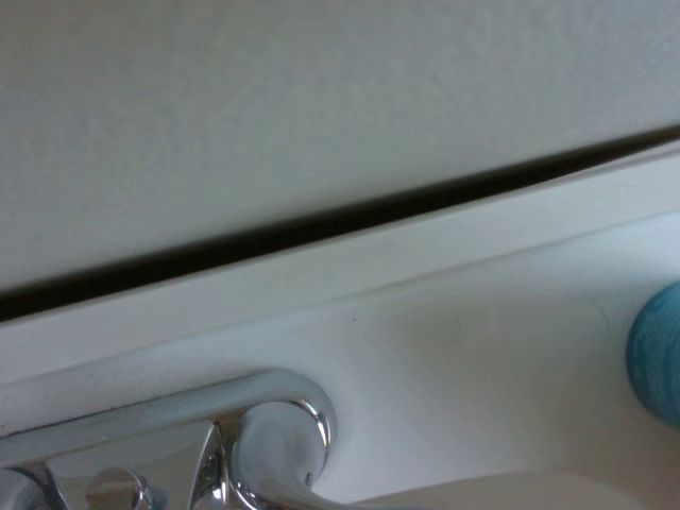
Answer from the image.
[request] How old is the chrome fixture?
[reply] Can't tell from the photo.
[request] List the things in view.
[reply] A chrome faucet on a white sink, part of a round teal object, and a pale wall with a dark gap along it.
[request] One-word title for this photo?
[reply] Sink
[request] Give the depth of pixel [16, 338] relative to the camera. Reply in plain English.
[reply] That's 19.3 cm.
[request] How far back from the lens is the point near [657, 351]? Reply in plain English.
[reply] Roughly 24.6 cm from the viewpoint.
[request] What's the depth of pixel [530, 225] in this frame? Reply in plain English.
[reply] It's roughly 20.0 cm from the lens.
